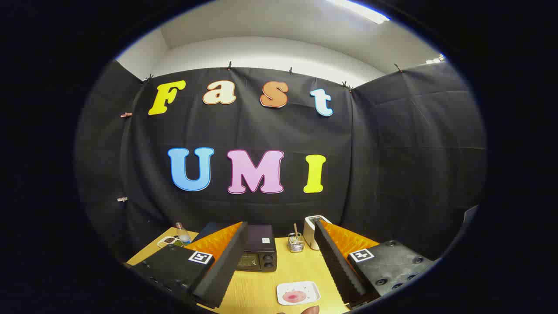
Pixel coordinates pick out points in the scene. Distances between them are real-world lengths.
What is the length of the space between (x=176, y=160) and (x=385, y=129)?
1.449 m

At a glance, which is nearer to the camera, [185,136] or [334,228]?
[334,228]

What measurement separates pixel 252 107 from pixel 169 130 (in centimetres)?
59.4

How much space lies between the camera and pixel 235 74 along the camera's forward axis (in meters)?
0.783

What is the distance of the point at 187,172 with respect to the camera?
0.723 meters

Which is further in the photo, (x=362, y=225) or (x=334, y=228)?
(x=362, y=225)

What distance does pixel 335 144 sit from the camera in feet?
3.163

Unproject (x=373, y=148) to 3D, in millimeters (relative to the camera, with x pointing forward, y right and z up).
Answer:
(892, 680, 87)

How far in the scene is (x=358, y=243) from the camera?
80mm

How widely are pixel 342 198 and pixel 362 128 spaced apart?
0.651 metres

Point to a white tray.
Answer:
(298, 292)

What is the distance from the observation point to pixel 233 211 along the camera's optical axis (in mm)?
788

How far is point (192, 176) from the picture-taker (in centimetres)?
73.0

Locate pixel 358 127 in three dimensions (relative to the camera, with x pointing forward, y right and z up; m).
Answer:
(0.990, 0.609, 0.295)

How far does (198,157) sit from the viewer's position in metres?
0.742

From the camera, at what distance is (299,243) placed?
649 mm

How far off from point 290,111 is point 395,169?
861 mm

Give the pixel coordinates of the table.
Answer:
(257, 290)
